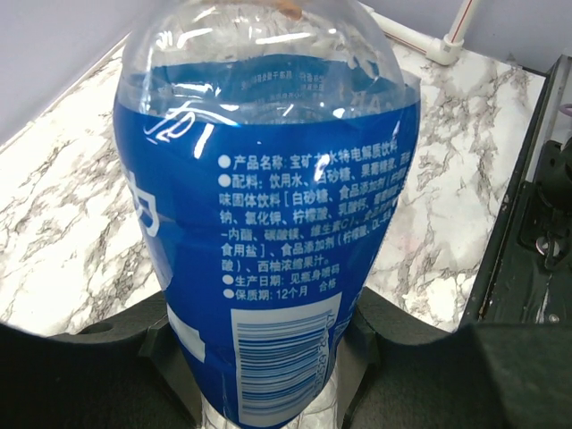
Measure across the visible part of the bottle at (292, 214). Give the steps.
True span ≈ 5.0 cm
Edges: (137, 214), (391, 214)
Span in pixels = 391 - 137 = 254 px
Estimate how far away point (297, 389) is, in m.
0.087
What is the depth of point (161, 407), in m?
0.076
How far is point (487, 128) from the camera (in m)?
0.568
